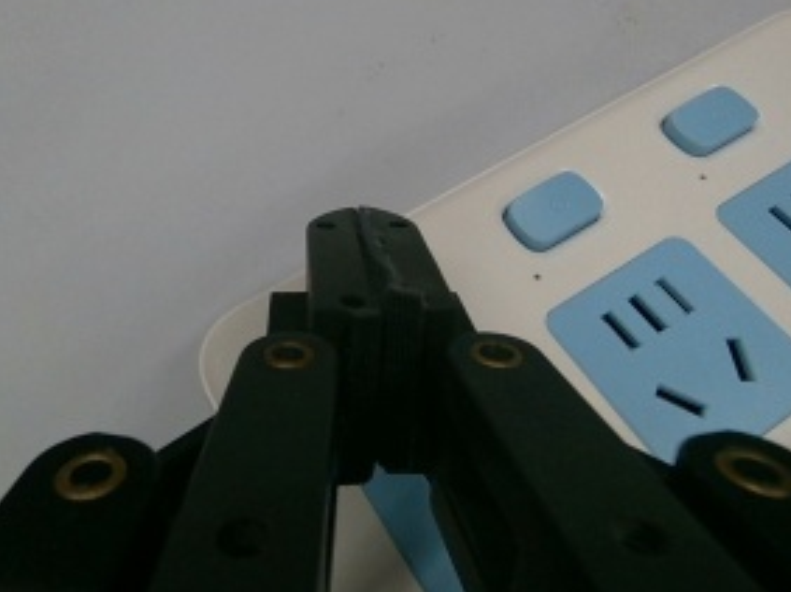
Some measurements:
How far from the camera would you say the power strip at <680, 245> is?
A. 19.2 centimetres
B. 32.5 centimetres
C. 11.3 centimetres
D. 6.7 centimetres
C
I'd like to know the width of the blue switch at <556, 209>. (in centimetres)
1.2 centimetres
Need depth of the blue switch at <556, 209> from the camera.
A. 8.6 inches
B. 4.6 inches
B
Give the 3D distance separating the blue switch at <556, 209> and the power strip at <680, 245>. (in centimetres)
2.3 centimetres
